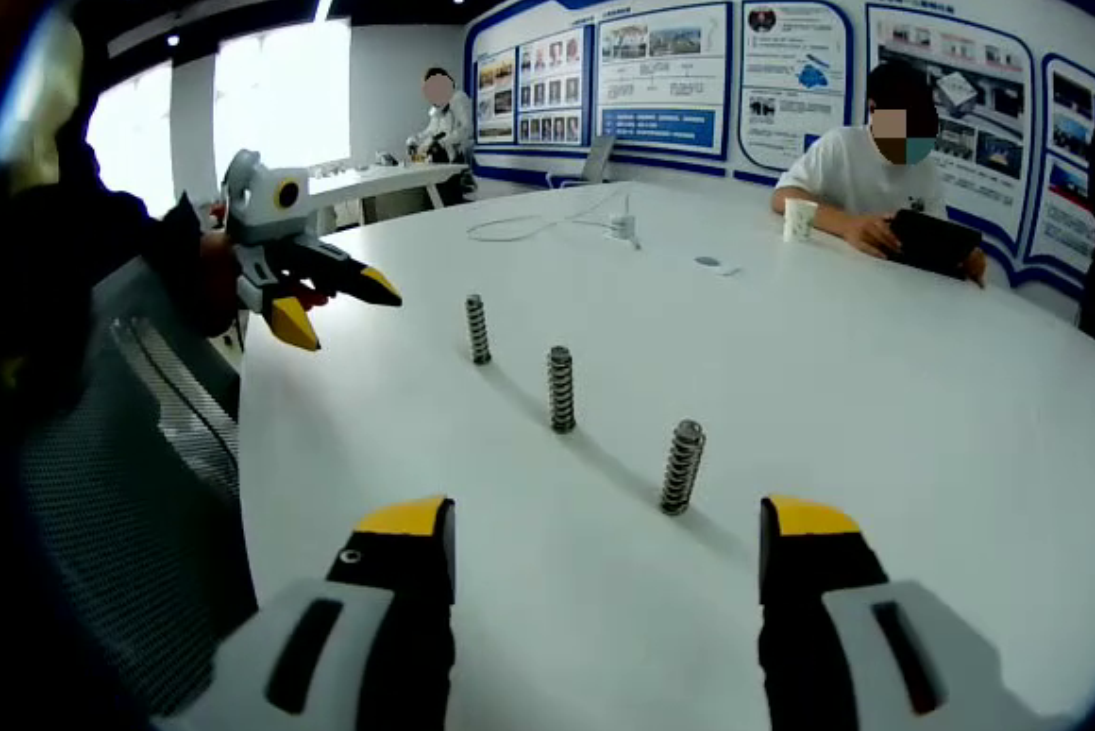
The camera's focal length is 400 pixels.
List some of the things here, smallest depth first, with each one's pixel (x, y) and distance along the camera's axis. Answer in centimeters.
1. metal spring: [684, 459]; 17.5 cm
2. metal spring: [559, 361]; 22.8 cm
3. metal spring: [474, 306]; 29.4 cm
4. white power adapter: [622, 225]; 64.2 cm
5. white paper cup: [799, 214]; 70.1 cm
6. gray mesh chair: [593, 169]; 275.4 cm

